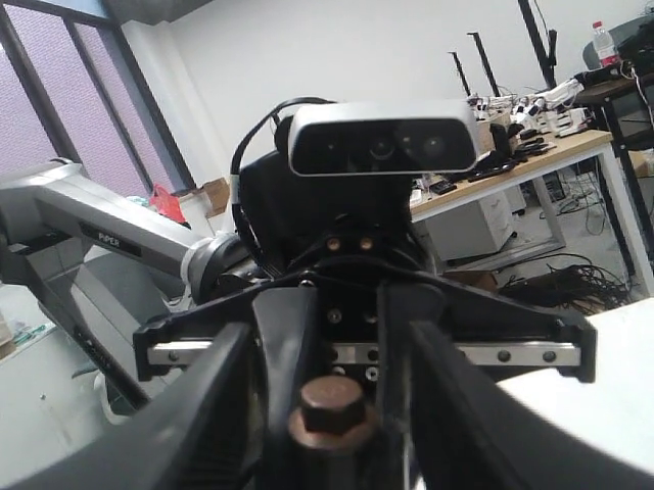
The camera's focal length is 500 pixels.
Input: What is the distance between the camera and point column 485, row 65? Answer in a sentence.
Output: The camera is separated from point column 485, row 65 by 125.3 inches.
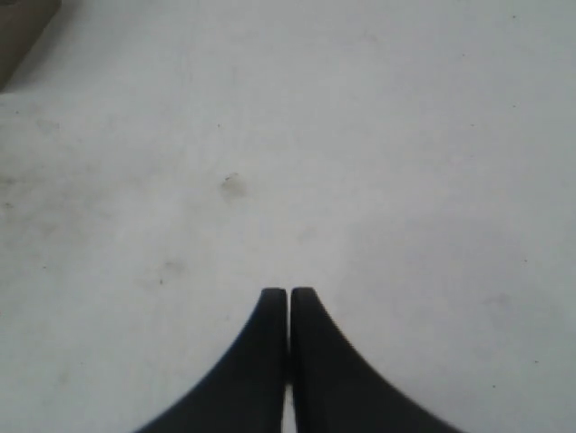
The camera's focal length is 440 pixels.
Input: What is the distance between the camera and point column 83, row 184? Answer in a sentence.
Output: The camera is separated from point column 83, row 184 by 10.7 inches.
